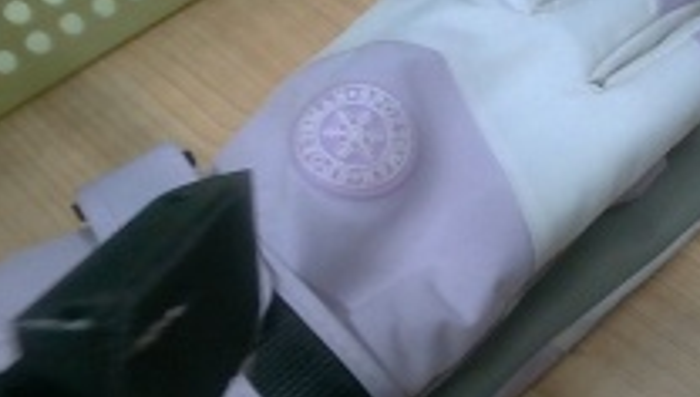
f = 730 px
Q: The point at 422,284 to the glove near 462,116, how far? (Unit: cm)
A: 4.5 cm
Q: What's the camera depth reading for the glove near 462,116? (Unit: cm)
A: 17.8 cm
Q: Let me know the depth of the point at 220,274. (Unit: cm)
A: 8.7 cm
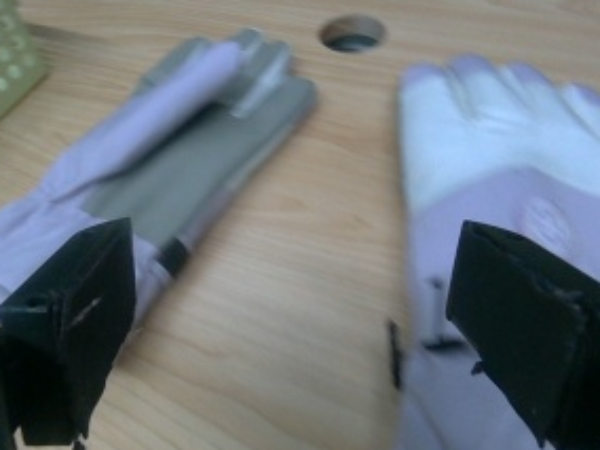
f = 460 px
Q: The point at 518,176 to the point at 201,404, how far? (Unit: cm)
A: 17.4 cm
Q: What's the camera depth reading for the point at 339,22? (Unit: cm)
A: 36.8 cm
Q: Let me know the depth of the point at 222,51. (Unit: cm)
A: 24.7 cm
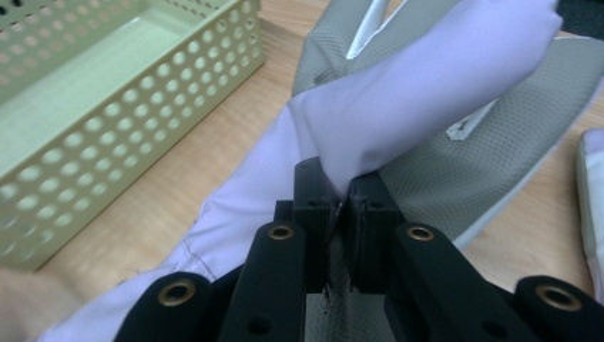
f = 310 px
Q: The point at 161,170 to the lavender cloth near 399,113, how far? (Unit: cm)
A: 23.1 cm
Q: What's the camera depth reading for the lavender cloth near 399,113? (Unit: cm)
A: 7.9 cm
Q: Let me know the depth of the point at 66,43. (Unit: cm)
A: 33.4 cm
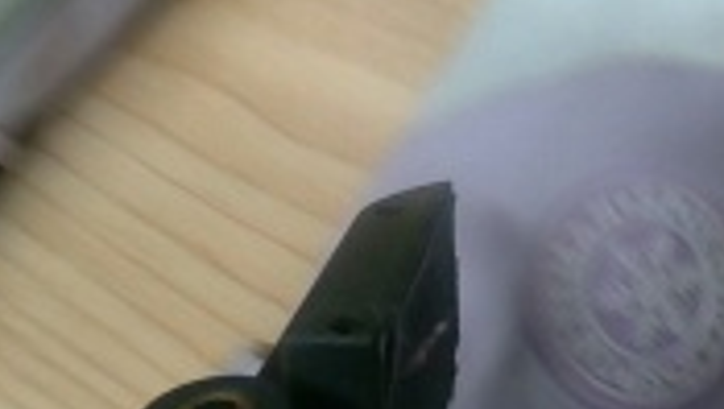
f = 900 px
Q: The round emblem near 639,291 to the point at 204,192, how far? (Unit: cm)
A: 8.9 cm
Q: What's the camera depth reading for the point at 204,192? (Unit: cm)
A: 18.5 cm
Q: Let me know the depth of the round emblem near 639,291. (Unit: cm)
A: 13.4 cm
